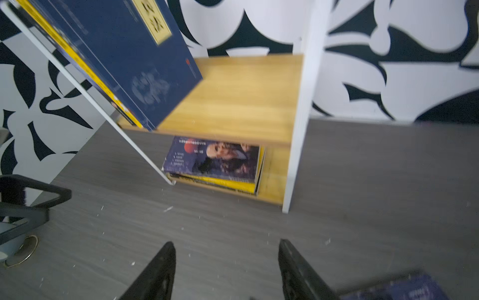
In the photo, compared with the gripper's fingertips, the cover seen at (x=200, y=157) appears higher.
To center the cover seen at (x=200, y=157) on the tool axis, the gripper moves 6.9 centimeters left and 8.8 centimeters down.
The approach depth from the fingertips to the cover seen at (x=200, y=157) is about 25.9 centimeters.
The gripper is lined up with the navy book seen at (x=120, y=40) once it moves 13.4 centimeters left and 10.9 centimeters up.
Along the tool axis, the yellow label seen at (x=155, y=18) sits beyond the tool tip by 21.8 centimeters.
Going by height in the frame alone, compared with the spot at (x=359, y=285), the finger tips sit higher.
